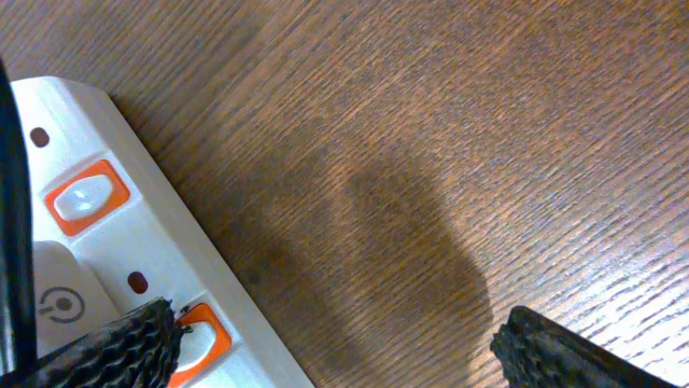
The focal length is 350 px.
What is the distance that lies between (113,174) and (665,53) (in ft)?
0.54

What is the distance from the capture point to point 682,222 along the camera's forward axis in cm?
9.6

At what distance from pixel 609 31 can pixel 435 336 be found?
10.3cm

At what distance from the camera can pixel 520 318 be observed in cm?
8.8

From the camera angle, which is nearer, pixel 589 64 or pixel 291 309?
pixel 589 64

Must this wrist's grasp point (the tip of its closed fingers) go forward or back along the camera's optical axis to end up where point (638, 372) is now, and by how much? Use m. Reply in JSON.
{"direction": "back", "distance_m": 0.035}

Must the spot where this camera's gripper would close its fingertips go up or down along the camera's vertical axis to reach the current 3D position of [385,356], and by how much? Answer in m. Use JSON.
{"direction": "down", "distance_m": 0.019}

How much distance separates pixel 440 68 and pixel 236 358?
0.11 m

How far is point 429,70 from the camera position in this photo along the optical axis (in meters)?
0.11

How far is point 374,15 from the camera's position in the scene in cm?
11.2

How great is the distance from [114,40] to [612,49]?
0.548ft

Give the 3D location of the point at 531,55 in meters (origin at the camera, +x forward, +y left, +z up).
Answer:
(0.103, -0.056, 0.041)

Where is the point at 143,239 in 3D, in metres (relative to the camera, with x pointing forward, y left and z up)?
(0.105, 0.060, -0.014)

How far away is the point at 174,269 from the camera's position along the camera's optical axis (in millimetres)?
105

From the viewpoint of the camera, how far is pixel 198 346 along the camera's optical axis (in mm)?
102

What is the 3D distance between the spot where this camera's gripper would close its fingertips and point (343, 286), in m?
0.02

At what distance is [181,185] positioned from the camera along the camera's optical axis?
0.13 meters

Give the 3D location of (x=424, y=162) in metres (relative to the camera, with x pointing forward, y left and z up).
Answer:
(0.110, -0.026, 0.010)

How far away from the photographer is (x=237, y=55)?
0.12 meters

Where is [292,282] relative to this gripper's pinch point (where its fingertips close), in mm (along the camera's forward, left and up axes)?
(25, 17, 4)

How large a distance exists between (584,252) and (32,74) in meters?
0.21

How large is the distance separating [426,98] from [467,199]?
3.4 cm

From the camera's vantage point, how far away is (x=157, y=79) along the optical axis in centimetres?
12.8
